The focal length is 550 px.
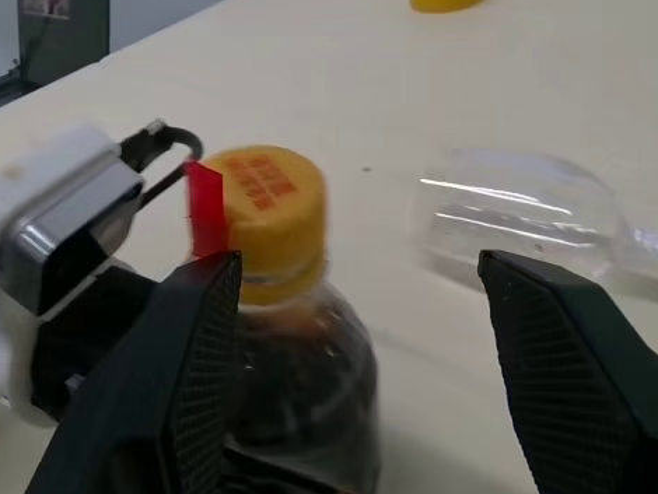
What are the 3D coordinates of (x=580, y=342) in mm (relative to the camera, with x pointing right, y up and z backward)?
(31, -12, -71)

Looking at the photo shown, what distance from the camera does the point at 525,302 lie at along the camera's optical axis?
88 millimetres

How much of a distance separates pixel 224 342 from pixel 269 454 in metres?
0.066

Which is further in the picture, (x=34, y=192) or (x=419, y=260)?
(x=419, y=260)

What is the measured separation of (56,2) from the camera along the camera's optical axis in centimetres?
98.2

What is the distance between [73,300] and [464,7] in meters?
0.596

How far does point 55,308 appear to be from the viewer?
172 mm

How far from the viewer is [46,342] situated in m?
0.182

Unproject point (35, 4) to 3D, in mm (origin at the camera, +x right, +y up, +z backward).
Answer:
(-555, 458, -996)

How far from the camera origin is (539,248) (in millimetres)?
291

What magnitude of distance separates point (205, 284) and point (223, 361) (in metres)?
0.016

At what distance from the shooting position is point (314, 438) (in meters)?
0.146

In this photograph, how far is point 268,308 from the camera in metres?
0.128

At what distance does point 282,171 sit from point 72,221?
0.066 m

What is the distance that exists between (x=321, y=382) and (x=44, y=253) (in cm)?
7.9

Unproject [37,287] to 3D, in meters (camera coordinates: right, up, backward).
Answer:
(-0.081, -0.011, -0.151)

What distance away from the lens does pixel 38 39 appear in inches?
40.12

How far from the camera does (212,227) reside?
108 millimetres

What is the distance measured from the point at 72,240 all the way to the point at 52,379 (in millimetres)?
64
